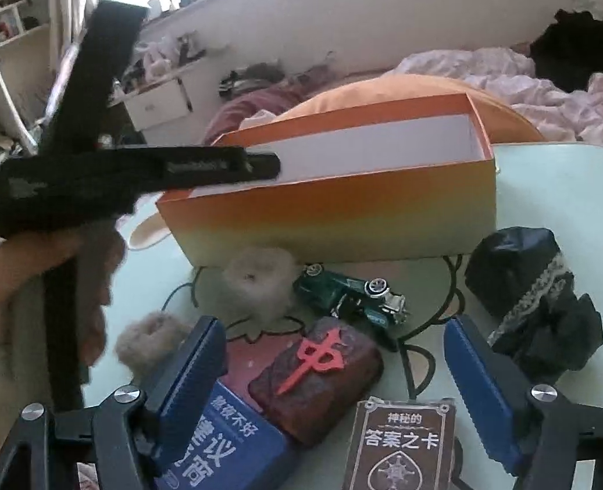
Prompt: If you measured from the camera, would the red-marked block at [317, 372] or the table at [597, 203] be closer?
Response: red-marked block

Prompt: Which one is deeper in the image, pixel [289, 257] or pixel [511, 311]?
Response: pixel [289, 257]

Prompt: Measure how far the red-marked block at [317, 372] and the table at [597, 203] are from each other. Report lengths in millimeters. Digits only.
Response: 237

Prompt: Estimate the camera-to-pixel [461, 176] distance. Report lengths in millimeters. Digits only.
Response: 182

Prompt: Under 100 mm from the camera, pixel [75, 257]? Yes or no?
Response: No

